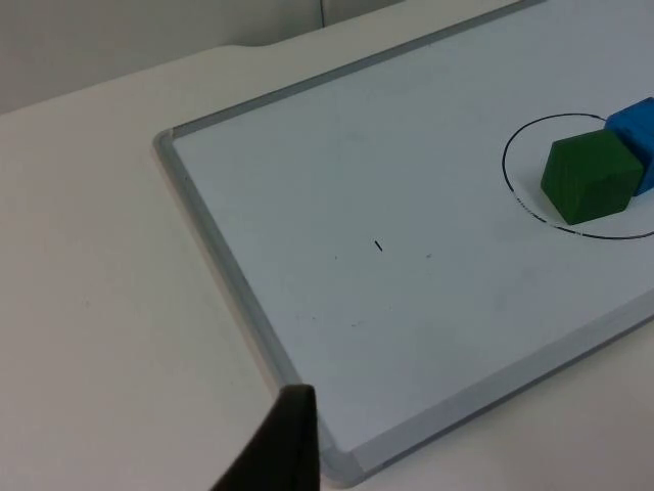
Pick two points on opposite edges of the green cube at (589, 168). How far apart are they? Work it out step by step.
True size ≈ 6.7 cm
Opposite edges: (581, 135), (602, 216)
Apparent size = √((602 − 581)² + (216 − 135)²) = 84 px
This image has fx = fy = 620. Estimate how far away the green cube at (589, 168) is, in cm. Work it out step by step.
Distance from the camera = focal length × true size / apparent size = 620 × 6.7 / 84 = 49.5 cm
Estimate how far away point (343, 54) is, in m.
0.70
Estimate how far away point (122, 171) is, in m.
0.60
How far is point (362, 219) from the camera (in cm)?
53.0
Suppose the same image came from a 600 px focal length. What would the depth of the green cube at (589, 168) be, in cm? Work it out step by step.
Distance from the camera = focal length × true size / apparent size = 600 × 6.7 / 84 = 47.9 cm
